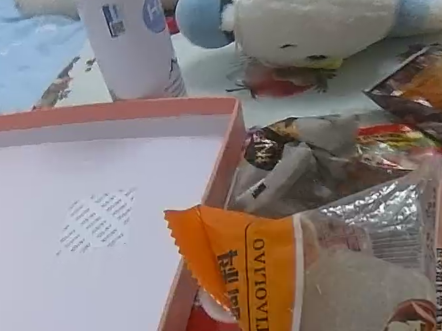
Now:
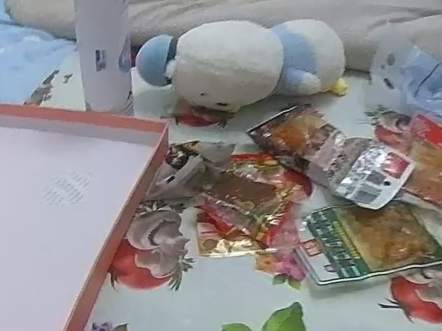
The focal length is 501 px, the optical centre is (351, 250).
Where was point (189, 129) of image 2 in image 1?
[273, 102]
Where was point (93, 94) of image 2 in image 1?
[115, 76]
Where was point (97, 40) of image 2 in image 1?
out of view
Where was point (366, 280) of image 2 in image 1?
out of view
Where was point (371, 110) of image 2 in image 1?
out of view
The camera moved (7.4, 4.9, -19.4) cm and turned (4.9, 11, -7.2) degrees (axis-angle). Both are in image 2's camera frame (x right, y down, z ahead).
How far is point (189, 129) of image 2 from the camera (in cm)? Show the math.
In image 1: (273, 102)
Lens distortion: too large to triangulate
Depth ≈ 56.7 cm
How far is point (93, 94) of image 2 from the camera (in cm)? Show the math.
In image 1: (115, 76)
Lens distortion: too large to triangulate
Depth ≈ 48.8 cm
